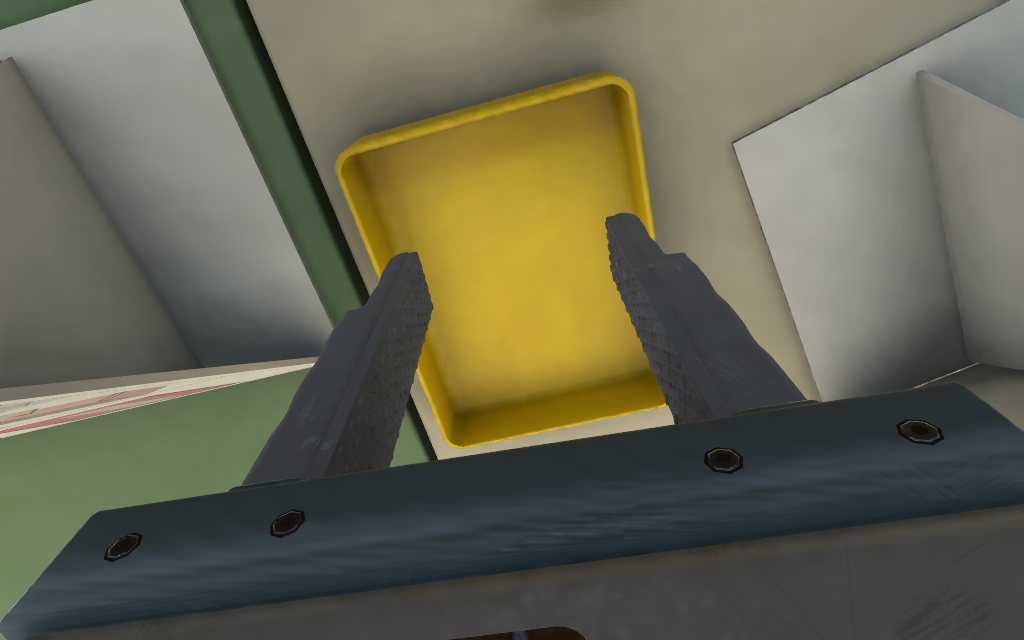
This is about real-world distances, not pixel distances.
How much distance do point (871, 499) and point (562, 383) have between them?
267 millimetres

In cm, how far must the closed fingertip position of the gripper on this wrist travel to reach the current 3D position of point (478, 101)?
9.6

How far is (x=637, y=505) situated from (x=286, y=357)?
0.290 metres

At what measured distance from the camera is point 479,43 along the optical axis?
0.806 ft

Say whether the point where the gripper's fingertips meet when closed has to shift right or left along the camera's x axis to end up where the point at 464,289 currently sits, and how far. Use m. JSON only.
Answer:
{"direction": "left", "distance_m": 0.027}

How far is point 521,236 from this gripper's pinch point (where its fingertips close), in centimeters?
8.0

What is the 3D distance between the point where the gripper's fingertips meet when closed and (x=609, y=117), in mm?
99

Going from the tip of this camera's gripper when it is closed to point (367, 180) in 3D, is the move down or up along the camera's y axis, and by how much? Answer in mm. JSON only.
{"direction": "up", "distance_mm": 46}

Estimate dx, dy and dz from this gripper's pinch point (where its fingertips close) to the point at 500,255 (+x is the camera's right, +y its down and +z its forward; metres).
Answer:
(-0.008, -0.013, 0.082)

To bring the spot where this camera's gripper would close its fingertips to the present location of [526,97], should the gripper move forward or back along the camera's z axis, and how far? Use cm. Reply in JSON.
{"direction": "forward", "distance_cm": 2.2}

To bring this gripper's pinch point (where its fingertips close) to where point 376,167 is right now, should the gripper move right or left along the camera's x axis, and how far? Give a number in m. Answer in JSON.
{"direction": "left", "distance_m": 0.067}

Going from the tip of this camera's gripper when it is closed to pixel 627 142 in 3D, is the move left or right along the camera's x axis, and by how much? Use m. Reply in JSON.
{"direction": "right", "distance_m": 0.051}

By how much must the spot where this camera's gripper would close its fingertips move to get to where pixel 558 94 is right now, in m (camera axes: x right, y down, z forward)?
(0.017, -0.070, 0.016)

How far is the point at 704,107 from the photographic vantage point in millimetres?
259

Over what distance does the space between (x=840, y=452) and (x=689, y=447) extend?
0.018 meters

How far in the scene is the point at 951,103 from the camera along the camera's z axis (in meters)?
0.237

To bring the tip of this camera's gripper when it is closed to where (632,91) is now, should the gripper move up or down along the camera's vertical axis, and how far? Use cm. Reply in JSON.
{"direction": "up", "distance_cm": 7.1}

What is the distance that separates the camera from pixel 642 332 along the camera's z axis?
0.154 m

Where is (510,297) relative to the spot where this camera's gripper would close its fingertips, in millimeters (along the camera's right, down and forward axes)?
(-2, 9, 93)

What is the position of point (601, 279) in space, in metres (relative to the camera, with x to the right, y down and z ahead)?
(0.048, -0.022, 0.296)
